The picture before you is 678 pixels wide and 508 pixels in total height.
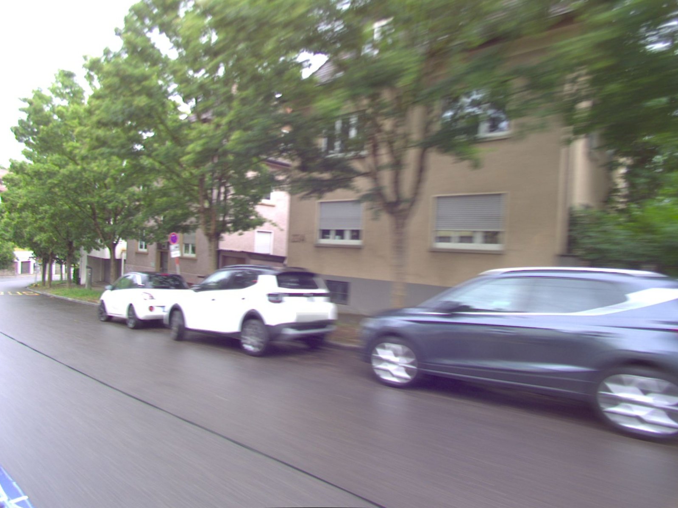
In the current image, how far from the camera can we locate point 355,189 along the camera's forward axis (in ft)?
40.7

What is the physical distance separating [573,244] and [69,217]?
72.1ft

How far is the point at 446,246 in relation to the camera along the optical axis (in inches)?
480

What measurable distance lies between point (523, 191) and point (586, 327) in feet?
24.2

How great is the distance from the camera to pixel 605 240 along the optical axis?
9500 mm

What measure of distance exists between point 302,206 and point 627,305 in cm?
1231

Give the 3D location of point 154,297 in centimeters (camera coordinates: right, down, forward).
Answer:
(-466, 107, 1047)

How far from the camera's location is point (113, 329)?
10550mm

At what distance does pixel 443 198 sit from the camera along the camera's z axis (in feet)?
40.1

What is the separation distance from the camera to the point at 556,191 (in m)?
10.4

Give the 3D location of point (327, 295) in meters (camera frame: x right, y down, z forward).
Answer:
(-0.22, 0.76, 7.99)

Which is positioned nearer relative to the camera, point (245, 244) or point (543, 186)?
point (543, 186)

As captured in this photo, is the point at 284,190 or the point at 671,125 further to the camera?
the point at 284,190

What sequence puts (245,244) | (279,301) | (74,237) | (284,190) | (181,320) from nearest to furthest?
(279,301)
(181,320)
(284,190)
(245,244)
(74,237)

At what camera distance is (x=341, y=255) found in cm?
1444

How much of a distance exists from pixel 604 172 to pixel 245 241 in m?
15.8

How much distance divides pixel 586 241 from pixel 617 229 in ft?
3.08

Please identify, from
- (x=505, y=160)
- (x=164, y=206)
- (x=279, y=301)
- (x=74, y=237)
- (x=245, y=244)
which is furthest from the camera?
(x=74, y=237)

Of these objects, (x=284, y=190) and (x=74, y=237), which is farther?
(x=74, y=237)

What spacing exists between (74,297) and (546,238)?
914 inches

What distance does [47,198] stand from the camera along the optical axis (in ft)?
61.3

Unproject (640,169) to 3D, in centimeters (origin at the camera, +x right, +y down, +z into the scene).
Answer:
(879, -241, 1280)

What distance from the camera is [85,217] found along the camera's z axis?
21671 millimetres
